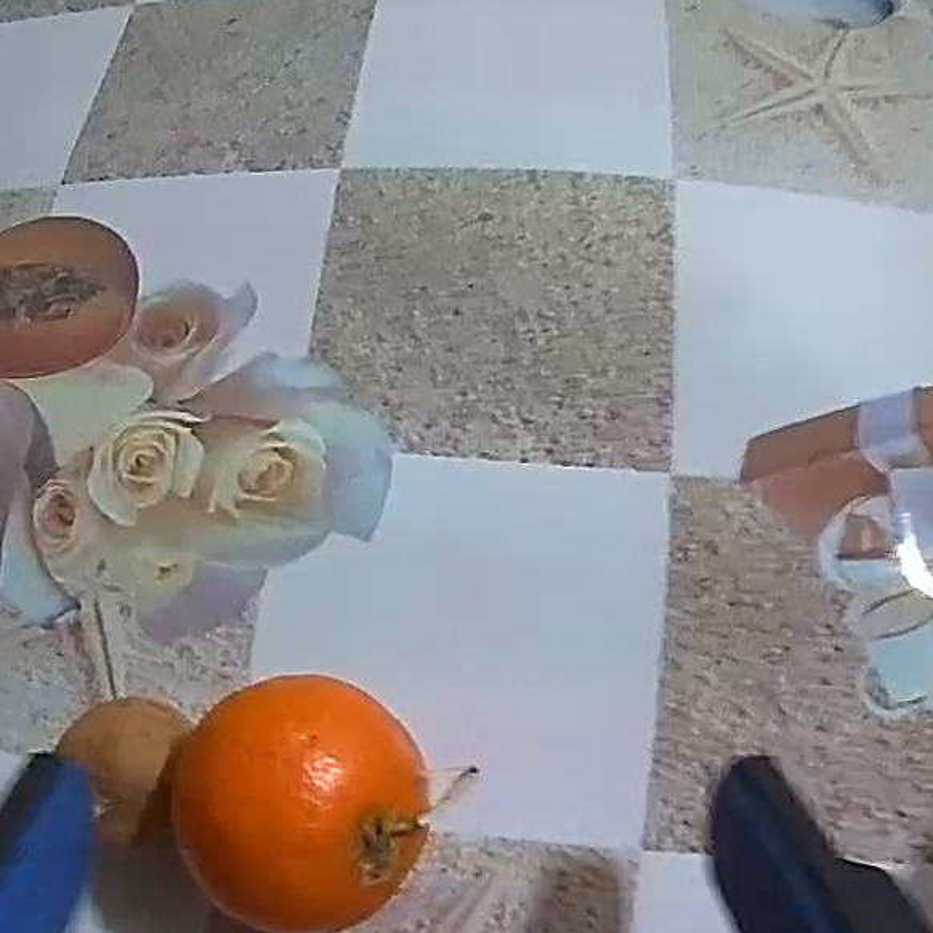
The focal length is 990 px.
Question: Which horizontal direction does the small brown fruit at pixel x=117, y=755 take toward the orange at pixel x=303, y=803 in this image, right or left?
Options: right | left
Answer: right

Question: Check this for me: is the orange at pixel x=303, y=803 wider than 7 cm?
Options: No | Yes
Answer: No

